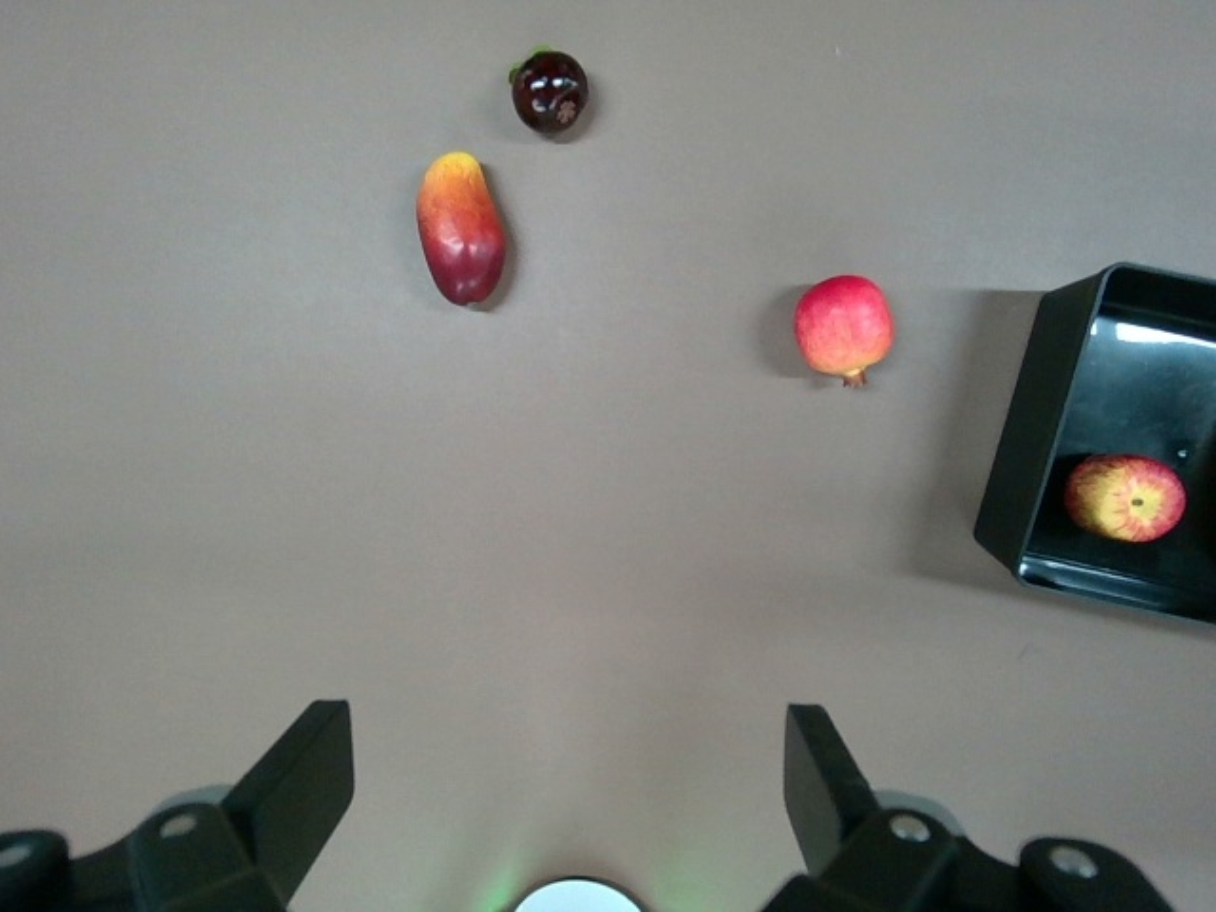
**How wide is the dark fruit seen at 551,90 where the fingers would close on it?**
About 5.8cm

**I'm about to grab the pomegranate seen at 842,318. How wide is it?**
About 7.8cm

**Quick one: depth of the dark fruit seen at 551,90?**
About 56.8cm

